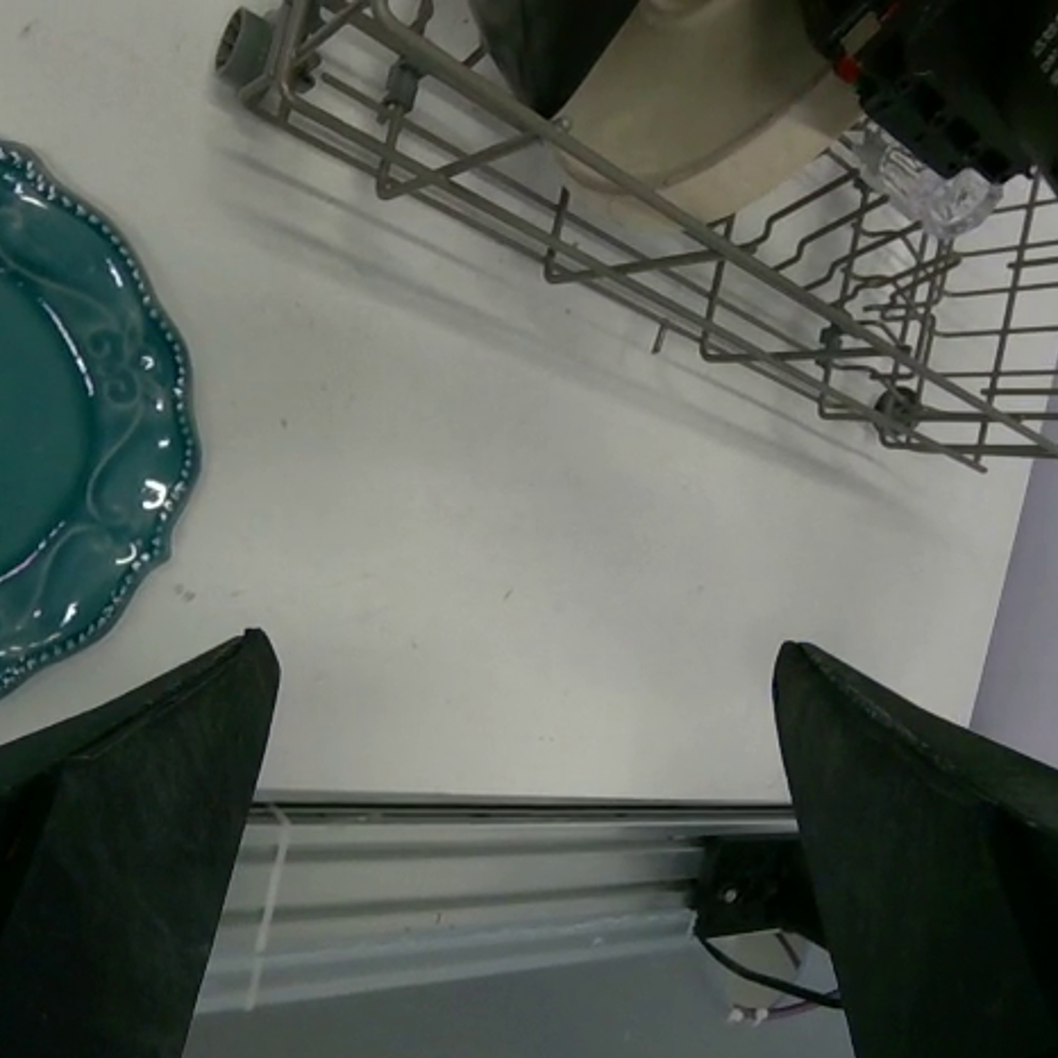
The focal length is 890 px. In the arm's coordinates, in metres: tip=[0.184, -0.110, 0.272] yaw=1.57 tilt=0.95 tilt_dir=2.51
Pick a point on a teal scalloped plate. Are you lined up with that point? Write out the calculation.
Teal scalloped plate: at (19, 441)
Where the gripper would land if lowered straight down: (145, 512)
Gap right in the picture ≈ -0.039 m
Gap up in the picture ≈ 0.027 m
Picture right, in the arm's axes = (cos(yaw), sin(yaw)) = (cos(1.57), sin(1.57)) = (0.001, 1.000)
Picture up, in the arm's axes = (-sin(yaw), cos(yaw)) = (-1.000, 0.001)
Move = gap right × picture right + gap up × picture up = -0.039 × (0.001, 1.000) + 0.027 × (-1.000, 0.001) = (-0.027, -0.039) m
New position = tip + move = (0.184, -0.110) + (-0.027, -0.039) = (0.157, -0.149) m
Distance to move = √((-0.027)² + (-0.039)²) = 0.047 m
Lined up (within 0.02 m)? 0.047 ≥ 0.02, so no
